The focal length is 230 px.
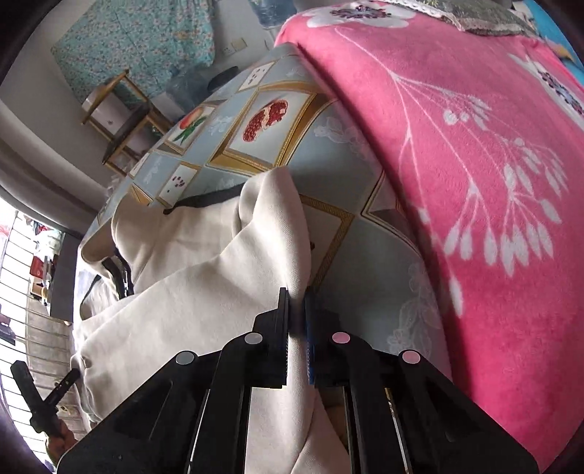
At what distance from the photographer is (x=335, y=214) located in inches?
5.63

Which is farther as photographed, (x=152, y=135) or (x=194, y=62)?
(x=152, y=135)

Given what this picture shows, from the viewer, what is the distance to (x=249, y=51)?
118.1 cm

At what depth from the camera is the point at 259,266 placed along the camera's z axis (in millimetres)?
137

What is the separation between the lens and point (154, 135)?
4.431 feet

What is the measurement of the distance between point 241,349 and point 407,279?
9.8 centimetres

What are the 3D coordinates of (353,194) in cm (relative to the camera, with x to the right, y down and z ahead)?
(3.7, -3.0, 14.5)

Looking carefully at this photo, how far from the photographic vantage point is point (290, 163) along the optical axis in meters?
0.17

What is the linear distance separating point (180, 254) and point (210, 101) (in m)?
0.30

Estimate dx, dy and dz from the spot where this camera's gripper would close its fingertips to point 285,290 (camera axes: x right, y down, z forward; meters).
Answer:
(-0.007, -0.011, -0.019)

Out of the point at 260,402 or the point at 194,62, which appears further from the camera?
the point at 194,62

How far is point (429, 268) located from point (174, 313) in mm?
190

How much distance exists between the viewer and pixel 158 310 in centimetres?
15.8

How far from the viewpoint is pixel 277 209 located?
0.419 feet

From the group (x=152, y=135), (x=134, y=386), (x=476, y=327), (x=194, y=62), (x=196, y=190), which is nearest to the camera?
(x=476, y=327)

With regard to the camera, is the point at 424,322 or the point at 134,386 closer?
the point at 424,322

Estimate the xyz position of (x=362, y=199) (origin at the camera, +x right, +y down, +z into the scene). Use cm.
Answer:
(4.2, -2.6, 14.2)

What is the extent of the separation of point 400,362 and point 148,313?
0.20 metres

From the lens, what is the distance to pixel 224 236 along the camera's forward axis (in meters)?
0.18

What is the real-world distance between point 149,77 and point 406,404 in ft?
6.41

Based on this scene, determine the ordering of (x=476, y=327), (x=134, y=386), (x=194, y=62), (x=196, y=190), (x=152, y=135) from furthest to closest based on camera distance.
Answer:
(x=152, y=135) → (x=194, y=62) → (x=196, y=190) → (x=134, y=386) → (x=476, y=327)

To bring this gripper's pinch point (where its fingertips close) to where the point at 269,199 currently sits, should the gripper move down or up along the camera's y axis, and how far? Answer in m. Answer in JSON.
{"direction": "up", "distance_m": 0.060}

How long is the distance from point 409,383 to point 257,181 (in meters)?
0.15

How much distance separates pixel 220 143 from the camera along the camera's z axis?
0.830ft

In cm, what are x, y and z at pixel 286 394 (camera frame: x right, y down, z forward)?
(-0.6, 8.0, 9.5)

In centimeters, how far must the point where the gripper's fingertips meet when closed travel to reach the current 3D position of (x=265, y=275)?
2.6

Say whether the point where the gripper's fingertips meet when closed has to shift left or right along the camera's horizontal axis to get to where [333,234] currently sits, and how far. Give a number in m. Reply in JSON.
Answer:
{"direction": "right", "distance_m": 0.021}
